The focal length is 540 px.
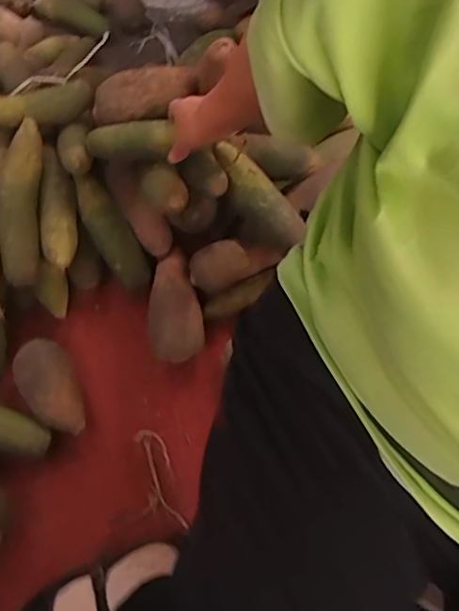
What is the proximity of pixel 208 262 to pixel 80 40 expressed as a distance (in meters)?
0.627

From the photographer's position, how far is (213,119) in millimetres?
583

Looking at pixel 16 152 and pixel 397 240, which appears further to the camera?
pixel 16 152

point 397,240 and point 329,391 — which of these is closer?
point 397,240

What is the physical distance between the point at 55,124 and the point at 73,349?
1.116ft

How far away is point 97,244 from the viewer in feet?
2.534

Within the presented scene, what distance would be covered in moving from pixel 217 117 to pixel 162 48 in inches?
25.62

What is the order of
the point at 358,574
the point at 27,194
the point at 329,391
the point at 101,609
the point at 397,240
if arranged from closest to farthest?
the point at 397,240 → the point at 358,574 → the point at 329,391 → the point at 101,609 → the point at 27,194

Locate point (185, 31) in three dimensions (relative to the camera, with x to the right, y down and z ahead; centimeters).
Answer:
(-10.0, -60.9, 113.8)

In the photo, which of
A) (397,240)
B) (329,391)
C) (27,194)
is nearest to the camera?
(397,240)

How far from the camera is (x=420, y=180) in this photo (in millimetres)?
233

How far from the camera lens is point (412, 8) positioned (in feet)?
0.657

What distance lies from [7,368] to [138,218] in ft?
0.921

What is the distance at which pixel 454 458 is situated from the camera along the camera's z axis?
300 mm

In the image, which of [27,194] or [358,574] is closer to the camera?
[358,574]

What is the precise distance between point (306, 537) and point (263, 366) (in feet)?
0.359

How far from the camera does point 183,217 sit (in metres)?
0.750

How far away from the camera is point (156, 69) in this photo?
730 mm

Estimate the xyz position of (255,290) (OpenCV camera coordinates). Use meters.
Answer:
(0.031, -0.024, 0.774)

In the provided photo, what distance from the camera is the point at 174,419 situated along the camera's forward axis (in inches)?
27.52

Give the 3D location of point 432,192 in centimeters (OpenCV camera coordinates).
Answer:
(8.0, -4.7, 23.0)

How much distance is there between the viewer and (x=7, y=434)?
25.88 inches

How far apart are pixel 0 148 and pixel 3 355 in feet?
1.016
